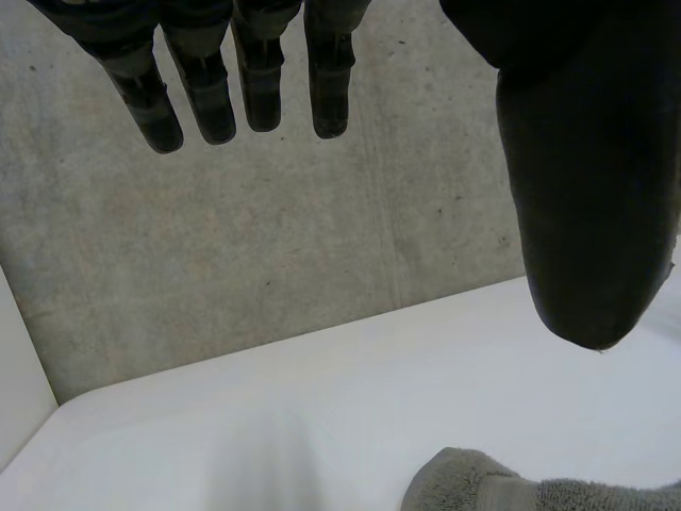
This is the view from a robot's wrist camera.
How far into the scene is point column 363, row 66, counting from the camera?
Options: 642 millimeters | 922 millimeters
642 millimeters
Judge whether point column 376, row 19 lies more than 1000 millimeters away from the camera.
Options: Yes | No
No
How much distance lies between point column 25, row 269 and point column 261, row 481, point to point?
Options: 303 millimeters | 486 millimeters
486 millimeters
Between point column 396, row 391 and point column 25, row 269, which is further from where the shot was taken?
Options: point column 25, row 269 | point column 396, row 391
point column 25, row 269
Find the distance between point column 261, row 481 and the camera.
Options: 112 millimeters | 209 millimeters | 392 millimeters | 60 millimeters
392 millimeters
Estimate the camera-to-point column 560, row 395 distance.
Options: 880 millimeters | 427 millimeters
427 millimeters
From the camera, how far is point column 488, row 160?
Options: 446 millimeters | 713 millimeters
713 millimeters
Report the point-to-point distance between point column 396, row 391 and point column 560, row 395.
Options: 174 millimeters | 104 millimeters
174 millimeters
